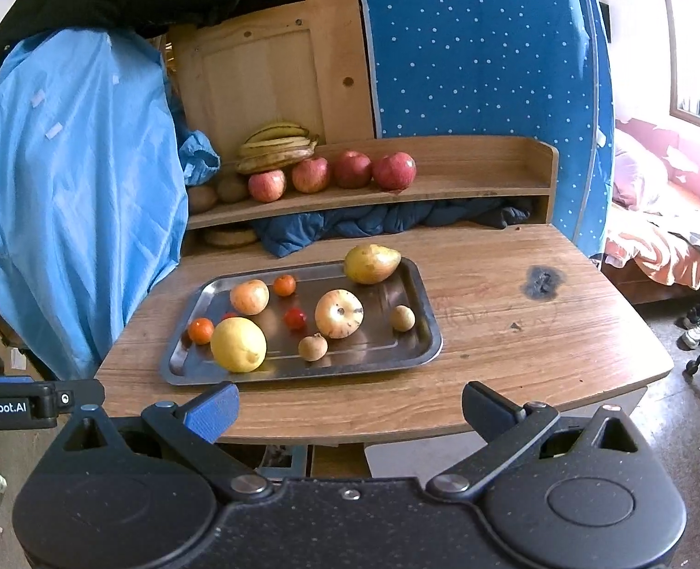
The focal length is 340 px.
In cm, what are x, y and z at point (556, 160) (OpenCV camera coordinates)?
(34.4, -21.2, 47.6)

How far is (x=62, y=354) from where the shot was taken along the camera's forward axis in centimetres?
45.4

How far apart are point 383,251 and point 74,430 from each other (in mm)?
393

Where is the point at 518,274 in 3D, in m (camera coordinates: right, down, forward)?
(0.230, -0.016, 0.431)

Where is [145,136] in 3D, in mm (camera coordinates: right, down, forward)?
(-351, -261, 481)

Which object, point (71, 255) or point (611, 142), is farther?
point (611, 142)

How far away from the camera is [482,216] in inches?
21.95

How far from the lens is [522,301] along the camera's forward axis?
1.262ft

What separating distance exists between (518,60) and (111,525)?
72.1 centimetres

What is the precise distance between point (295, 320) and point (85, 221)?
13.71 inches

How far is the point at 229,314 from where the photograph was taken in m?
0.409

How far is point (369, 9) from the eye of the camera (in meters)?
0.453

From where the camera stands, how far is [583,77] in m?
0.440

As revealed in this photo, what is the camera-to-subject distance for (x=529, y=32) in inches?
17.23

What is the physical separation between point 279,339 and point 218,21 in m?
0.558

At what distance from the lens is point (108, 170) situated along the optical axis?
0.386 m

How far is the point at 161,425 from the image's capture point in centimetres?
7.2

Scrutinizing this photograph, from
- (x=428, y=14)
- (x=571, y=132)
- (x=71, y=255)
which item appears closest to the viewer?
(x=71, y=255)

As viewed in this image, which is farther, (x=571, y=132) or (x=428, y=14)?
(x=571, y=132)

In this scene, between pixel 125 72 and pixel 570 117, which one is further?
pixel 570 117

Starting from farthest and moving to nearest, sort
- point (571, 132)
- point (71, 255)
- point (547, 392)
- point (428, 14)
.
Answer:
point (571, 132) → point (428, 14) → point (71, 255) → point (547, 392)

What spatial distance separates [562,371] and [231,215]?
1.726ft

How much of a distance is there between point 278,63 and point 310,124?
135mm
